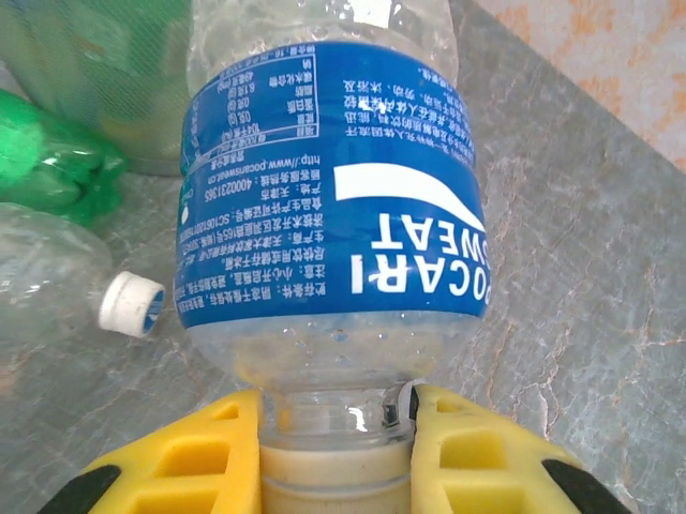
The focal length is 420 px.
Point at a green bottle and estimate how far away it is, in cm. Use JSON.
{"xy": [48, 161], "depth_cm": 22.5}
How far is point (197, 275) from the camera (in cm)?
7.2
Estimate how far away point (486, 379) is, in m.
0.270
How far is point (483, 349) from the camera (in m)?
0.280
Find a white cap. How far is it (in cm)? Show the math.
Position in the image: (132, 305)
Endpoints: (121, 333), (141, 278)
Size in pixels = sqrt((141 - 121)^2 + (333 - 278)^2) = 59 px
True size: about 2.9 cm
Distance = focal length * true size / size in pixels = 420 * 2.9 / 59 = 20.6 cm
